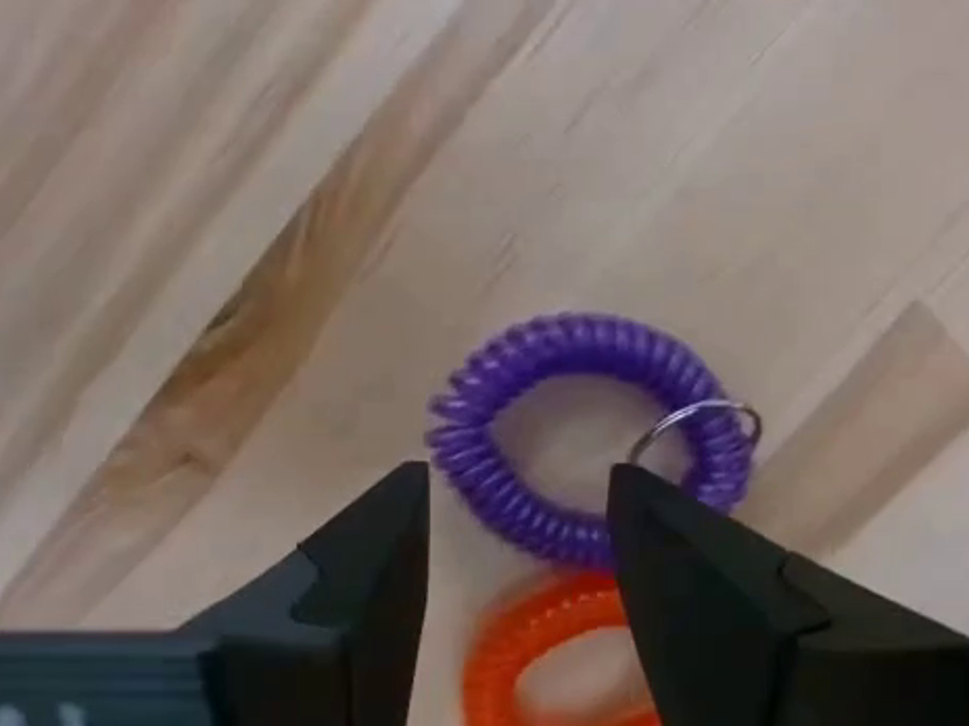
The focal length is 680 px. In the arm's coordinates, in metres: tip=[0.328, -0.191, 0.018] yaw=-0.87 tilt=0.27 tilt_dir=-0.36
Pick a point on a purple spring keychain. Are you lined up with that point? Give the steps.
Purple spring keychain: at (485, 418)
Going straight down, the gripper lands at: (520, 488)
Gap right in the picture ≈ -0.005 m
Gap up in the picture ≈ 0.012 m
Picture right, in the arm's axes = (cos(yaw), sin(yaw)) = (cos(-0.87), sin(-0.87)) = (0.645, -0.764)
Picture up, in the arm's axes = (-sin(yaw), cos(yaw)) = (0.764, 0.645)
Move = gap right × picture right + gap up × picture up = -0.005 × (0.645, -0.764) + 0.012 × (0.764, 0.645) = (0.006, 0.012) m
New position = tip + move = (0.328, -0.191) + (0.006, 0.012) = (0.334, -0.179) m
Distance to move = √(0.006² + 0.012²) = 0.013 m
Lined up (within 0.02 m)? 0.013 < 0.02, so yes
